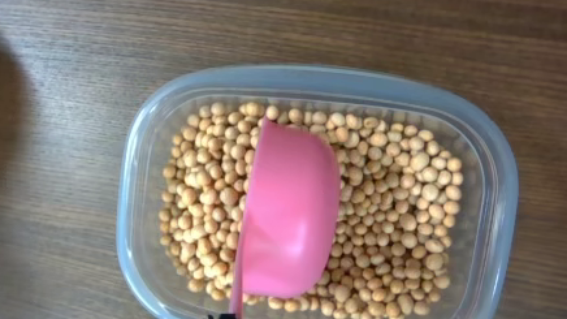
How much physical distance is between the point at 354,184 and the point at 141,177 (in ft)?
0.323

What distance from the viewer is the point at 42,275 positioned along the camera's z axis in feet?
0.861

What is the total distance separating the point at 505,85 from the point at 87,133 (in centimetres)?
24.1

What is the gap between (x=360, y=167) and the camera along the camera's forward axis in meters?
0.202

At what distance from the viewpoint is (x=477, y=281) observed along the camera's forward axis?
0.560 feet

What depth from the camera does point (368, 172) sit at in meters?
0.202

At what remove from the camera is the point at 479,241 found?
0.575 ft

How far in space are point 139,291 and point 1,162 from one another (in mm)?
162

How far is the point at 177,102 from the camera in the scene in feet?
0.604

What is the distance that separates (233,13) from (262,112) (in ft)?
0.273

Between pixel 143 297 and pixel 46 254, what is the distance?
127 mm

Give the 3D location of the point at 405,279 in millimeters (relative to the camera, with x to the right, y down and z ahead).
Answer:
(55, 55, 197)

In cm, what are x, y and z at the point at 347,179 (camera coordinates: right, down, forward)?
(2.9, 0.9, 20.2)

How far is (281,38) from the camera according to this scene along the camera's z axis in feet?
0.811

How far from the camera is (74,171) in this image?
259mm

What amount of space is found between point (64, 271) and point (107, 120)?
10.5 cm

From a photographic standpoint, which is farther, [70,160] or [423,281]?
[70,160]

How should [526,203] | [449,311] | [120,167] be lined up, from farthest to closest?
[120,167], [526,203], [449,311]

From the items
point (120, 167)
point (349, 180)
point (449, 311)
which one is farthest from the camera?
point (120, 167)

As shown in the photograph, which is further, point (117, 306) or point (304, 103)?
point (117, 306)

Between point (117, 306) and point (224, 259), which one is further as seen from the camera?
point (117, 306)

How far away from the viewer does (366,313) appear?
0.635 feet

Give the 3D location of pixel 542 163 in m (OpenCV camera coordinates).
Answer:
(0.134, 0.003, 0.236)
